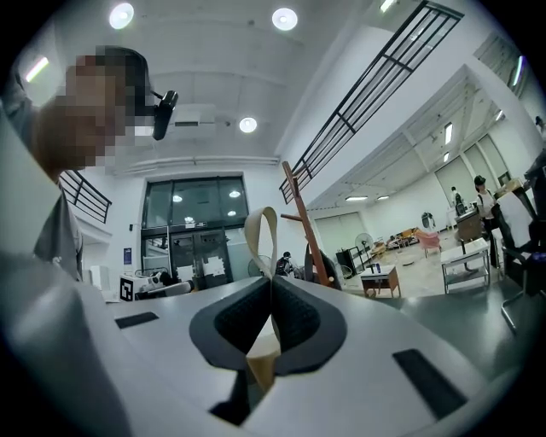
### Determine whether the spot at pixel column 250, row 163 or the spot at pixel column 191, row 264 is closer to the camera.
A. the spot at pixel column 250, row 163 B. the spot at pixel column 191, row 264
B

### the depth at the spot at pixel column 275, row 113?
A. 1.89 m B. 3.78 m
B

### The spot at pixel column 171, row 209: less than 5 m from camera?
A. Yes B. No
A

### what is distance of the spot at pixel column 290, row 210 to the camera
A. 2.05 m B. 4.23 m C. 8.75 m D. 0.99 m
B

### Judge whether the spot at pixel column 320, row 195 lies more than 1.8 m away from the camera.
A. Yes B. No
A

